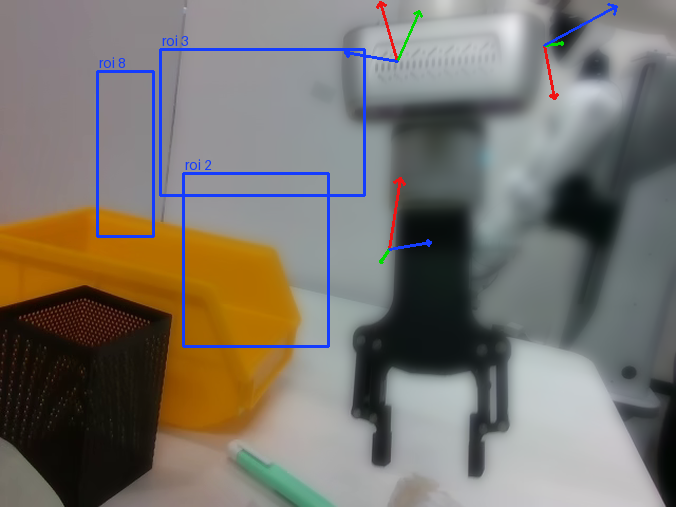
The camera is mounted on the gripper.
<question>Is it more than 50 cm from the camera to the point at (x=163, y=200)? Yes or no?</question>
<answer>Yes.</answer>
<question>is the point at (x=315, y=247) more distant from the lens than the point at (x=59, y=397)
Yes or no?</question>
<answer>Yes.</answer>
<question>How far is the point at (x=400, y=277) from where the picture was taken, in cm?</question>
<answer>Approximately 35.0 cm.</answer>
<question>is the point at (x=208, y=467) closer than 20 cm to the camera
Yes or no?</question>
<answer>No.</answer>
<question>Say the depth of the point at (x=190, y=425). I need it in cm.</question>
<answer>Approximately 47.4 cm.</answer>
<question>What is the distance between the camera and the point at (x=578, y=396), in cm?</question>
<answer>Approximately 67.3 cm.</answer>
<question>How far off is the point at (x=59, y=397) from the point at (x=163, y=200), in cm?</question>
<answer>Approximately 57.4 cm.</answer>
